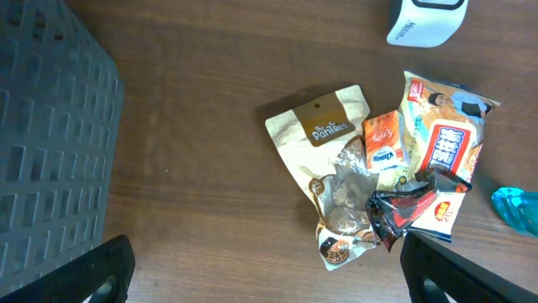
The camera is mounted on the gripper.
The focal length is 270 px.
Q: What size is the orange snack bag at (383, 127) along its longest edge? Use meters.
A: 0.074 meters
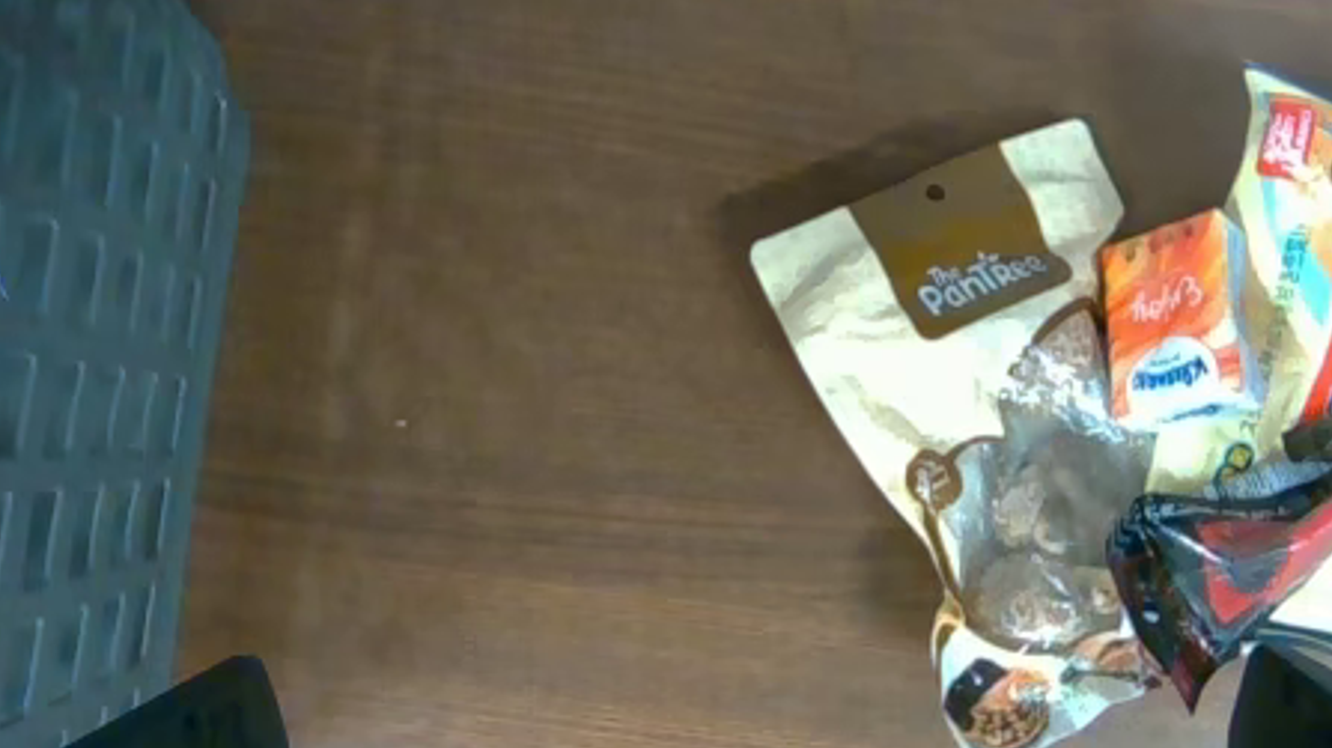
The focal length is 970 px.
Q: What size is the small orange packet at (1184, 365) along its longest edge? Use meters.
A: 0.073 meters
